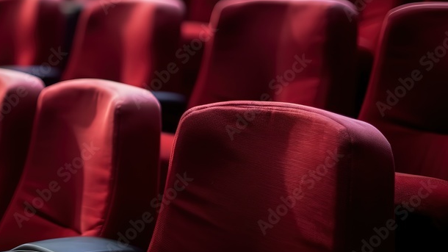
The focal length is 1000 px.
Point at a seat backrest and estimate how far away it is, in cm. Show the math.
Pixel: (280, 52)
Endpoints: (203, 55), (356, 48)
Size in pixels = √((356 - 203)² + (55 - 48)²) = 153 px
Real size ≈ 50.2 cm
Distance from the camera = focal length × real size / size in pixels = 1000 × 50.2 / 153 = 328.1 cm
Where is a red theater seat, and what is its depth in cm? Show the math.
Pixel: (128, 40)
Endpoints: (70, 53), (179, 29)
Size in pixels = √((179 - 70)² + (53 - 29)²) = 112 px
Real size ≈ 43.1 cm
Distance from the camera = focal length × real size / size in pixels = 1000 × 43.1 / 112 = 384.8 cm
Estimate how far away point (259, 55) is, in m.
3.327
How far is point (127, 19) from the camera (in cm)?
389.3
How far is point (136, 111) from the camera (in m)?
2.754
